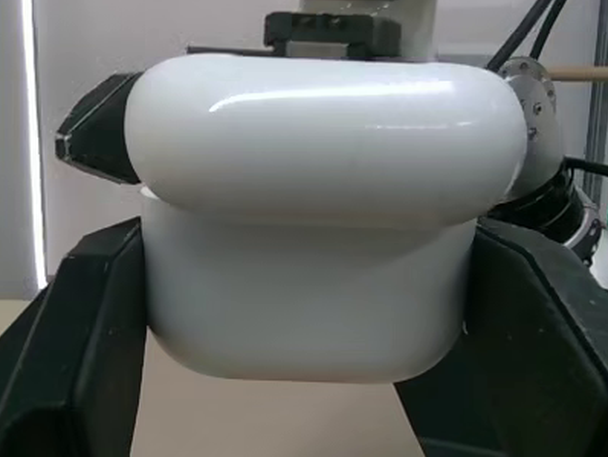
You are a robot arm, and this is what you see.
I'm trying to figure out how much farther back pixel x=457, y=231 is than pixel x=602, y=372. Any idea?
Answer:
2.4 cm.
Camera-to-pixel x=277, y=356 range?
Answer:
9.2 cm.
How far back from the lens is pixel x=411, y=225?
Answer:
8.1 cm.
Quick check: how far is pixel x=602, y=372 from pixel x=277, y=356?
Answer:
4.5 cm.
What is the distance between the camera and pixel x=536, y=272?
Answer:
7.9 cm.
